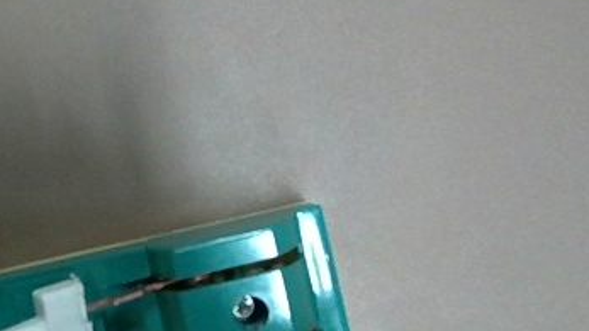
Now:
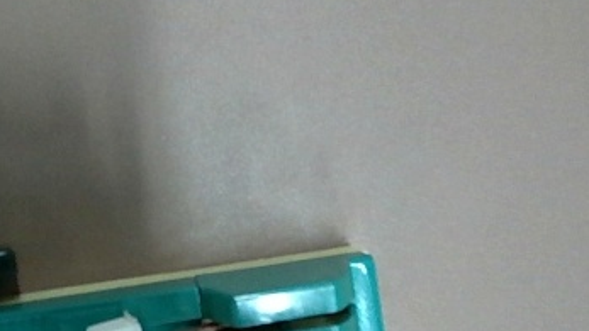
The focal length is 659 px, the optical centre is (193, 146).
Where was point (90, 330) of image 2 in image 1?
[36, 293]
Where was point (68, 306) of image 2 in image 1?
[22, 275]
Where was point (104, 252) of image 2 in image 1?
[63, 226]
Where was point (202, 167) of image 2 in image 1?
[153, 135]
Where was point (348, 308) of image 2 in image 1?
[292, 253]
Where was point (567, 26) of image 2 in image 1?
out of view
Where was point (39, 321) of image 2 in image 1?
out of view
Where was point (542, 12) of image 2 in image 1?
out of view
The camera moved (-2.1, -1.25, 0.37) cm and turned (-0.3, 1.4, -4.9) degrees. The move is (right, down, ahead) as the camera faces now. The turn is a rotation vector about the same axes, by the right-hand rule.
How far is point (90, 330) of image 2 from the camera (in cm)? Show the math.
In image 1: (36, 293)
Lens distortion: small
Corrected for the turn = (36, 293) rotated by (0.3, -1.4, 4.9) degrees = (7, 276)
Parallax in x = 7 - 90 = -83 px
Pixels from centre = 7 - 193 = -186 px
Depth = (focal length * move right - pixels from centre * move ahead) / parallax = (659 * (-2.1) - (-186) * 0.37) / (-83) = (-1383.9 - (-68.82)) / (-83) = -1315.08 / (-83) = 15.8 cm
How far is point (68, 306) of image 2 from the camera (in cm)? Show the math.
In image 1: (22, 275)
Lens distortion: small
Corrected for the turn = (22, 275) rotated by (0.3, -1.4, 4.9) degrees = (-5, 256)
Parallax in x = -5 - 68 = -73 px
Pixels from centre = -5 - 193 = -198 px
Depth = (focal length * move right - pixels from centre * move ahead) / parallax = (659 * (-2.1) - (-198) * 0.37) / (-73) = (-1383.9 - (-73.26)) / (-73) = -1310.64 / (-73) = 18.0 cm
